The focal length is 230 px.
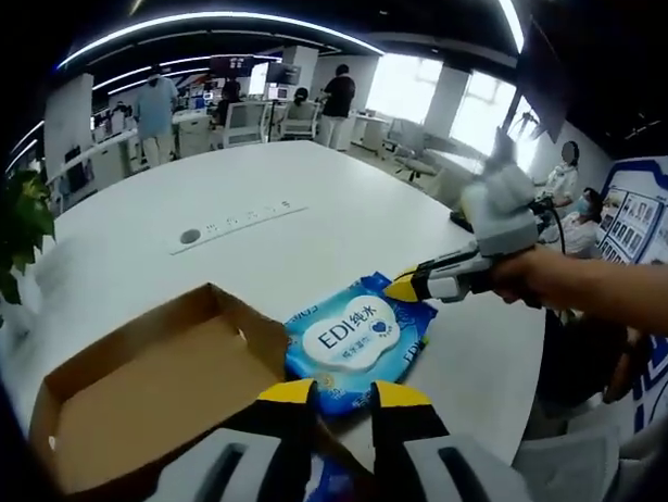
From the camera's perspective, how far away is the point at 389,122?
3892 mm

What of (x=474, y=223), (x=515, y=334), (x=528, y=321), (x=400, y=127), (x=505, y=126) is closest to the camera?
(x=474, y=223)

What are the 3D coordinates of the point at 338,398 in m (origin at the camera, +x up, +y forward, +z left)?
(-0.118, 0.157, -0.002)

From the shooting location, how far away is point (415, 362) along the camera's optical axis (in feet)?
0.794

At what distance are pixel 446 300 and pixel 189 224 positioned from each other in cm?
44.8

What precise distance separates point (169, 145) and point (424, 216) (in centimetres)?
273.4

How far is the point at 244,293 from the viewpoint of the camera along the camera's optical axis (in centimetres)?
28.4

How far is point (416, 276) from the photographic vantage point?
0.759 feet

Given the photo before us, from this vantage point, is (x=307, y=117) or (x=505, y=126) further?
(x=307, y=117)

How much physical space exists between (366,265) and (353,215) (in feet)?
0.532

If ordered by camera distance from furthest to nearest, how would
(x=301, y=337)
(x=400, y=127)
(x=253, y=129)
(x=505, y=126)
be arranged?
(x=400, y=127) > (x=253, y=129) > (x=505, y=126) > (x=301, y=337)

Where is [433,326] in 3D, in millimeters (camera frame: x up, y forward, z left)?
(-105, 291, -142)

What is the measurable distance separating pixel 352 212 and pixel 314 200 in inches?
3.66

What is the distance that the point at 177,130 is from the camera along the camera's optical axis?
76.10 inches

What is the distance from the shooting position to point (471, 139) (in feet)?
10.266

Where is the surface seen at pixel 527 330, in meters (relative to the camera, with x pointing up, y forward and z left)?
(-0.145, 0.308, -0.379)

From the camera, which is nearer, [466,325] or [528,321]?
[466,325]

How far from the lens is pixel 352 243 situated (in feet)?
1.350

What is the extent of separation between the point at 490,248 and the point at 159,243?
0.483 meters

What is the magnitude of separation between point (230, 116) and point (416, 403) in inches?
98.07

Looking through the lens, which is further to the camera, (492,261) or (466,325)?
(466,325)

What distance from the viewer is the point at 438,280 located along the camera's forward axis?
0.675ft

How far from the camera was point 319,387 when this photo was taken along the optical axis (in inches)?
6.55
